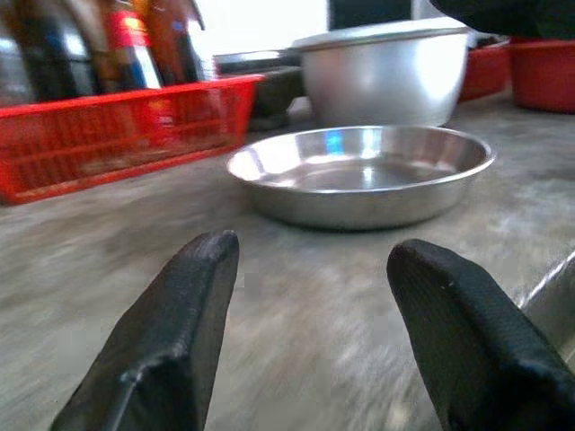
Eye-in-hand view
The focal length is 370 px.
**How far does pixel (356, 65) sit from the dish at (358, 175)? Measure in inches. A rough figure will do.**
6 in

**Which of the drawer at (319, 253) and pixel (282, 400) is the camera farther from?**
I don't see any drawer in this image.

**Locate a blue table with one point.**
No blue table in view, so I can't say.

